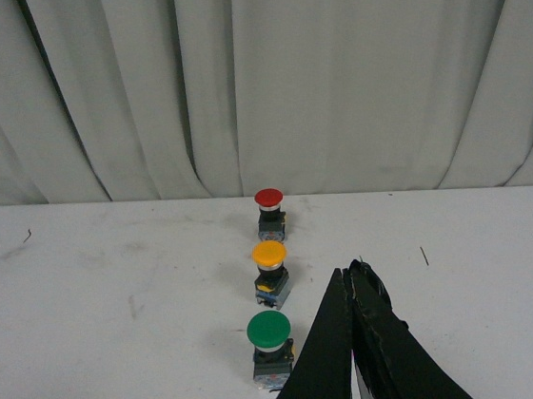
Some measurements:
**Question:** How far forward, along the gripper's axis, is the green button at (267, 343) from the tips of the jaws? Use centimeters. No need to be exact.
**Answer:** About 13 cm

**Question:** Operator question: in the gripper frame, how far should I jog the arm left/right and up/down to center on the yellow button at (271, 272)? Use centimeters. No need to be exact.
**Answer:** Left by 4 cm and down by 22 cm

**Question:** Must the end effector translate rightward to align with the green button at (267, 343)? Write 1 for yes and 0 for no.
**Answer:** 0

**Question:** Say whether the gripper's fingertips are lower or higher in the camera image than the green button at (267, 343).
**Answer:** Higher

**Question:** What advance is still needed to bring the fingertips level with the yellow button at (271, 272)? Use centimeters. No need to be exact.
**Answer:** About 24 cm

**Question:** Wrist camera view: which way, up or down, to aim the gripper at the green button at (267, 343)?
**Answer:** Down

